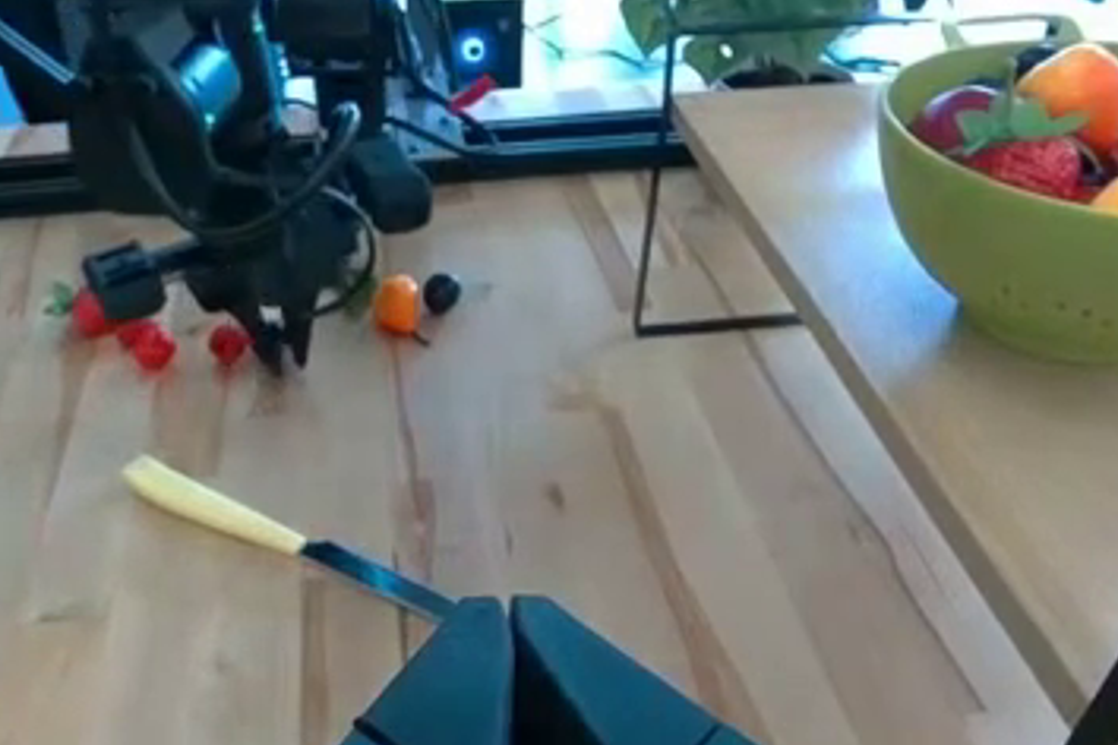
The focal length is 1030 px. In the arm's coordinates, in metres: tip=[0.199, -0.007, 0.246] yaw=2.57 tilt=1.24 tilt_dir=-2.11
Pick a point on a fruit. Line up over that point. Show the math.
Fruit: at (1075, 83)
Spot straight below the gripper: below the picture
Error right in the picture ~ 0.192 m
Error up in the picture ~ 0.256 m
Picture right, in the arm's axes = (cos(yaw), sin(yaw)) = (cos(2.57), sin(2.57)) = (-0.841, 0.541)
Picture up, in the arm's axes = (-sin(yaw), cos(yaw)) = (-0.541, -0.841)
Move = error right * picture right + error up * picture up = 0.192 * (-0.841, 0.541) + 0.256 * (-0.541, -0.841) = (-0.300, -0.111) m
Target = tip + move = (0.199, -0.007) + (-0.300, -0.111) = (-0.101, -0.118) m
Distance to move = sqrt((-0.300)**2 + (-0.111)**2) = 0.320 m
Lined up before the move (within 0.02 m)? 0.320 >= 0.02, so no
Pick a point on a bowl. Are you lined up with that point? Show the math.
Bowl: at (1081, 282)
Spot straight below the gripper: below the picture
Error right in the picture ~ 0.170 m
Error up in the picture ~ 0.187 m
Picture right, in the arm's axes = (cos(yaw), sin(yaw)) = (cos(2.57), sin(2.57)) = (-0.841, 0.541)
Picture up, in the arm's axes = (-sin(yaw), cos(yaw)) = (-0.541, -0.841)
Move = error right * picture right + error up * picture up = 0.170 * (-0.841, 0.541) + 0.187 * (-0.541, -0.841) = (-0.244, -0.065) m
Target = tip + move = (0.199, -0.007) + (-0.244, -0.065) = (-0.045, -0.072) m
Distance to move = sqrt((-0.244)**2 + (-0.065)**2) = 0.253 m
Lined up (within 0.02 m)? 0.253 >= 0.02, so no
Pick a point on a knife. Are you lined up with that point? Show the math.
Knife: at (184, 497)
Spot straight below the gripper: below the picture
Error right in the picture ~ -0.152 m
Error up in the picture ~ 0.317 m
Picture right, in the arm's axes = (cos(yaw), sin(yaw)) = (cos(2.57), sin(2.57)) = (-0.841, 0.541)
Picture up, in the arm's axes = (-sin(yaw), cos(yaw)) = (-0.541, -0.841)
Move = error right * picture right + error up * picture up = -0.152 * (-0.841, 0.541) + 0.317 * (-0.541, -0.841) = (-0.044, -0.349) m
Target = tip + move = (0.199, -0.007) + (-0.044, -0.349) = (0.155, -0.356) m
Distance to move = sqrt((-0.044)**2 + (-0.349)**2) = 0.352 m
Lined up (within 0.02 m)? 0.352 >= 0.02, so no
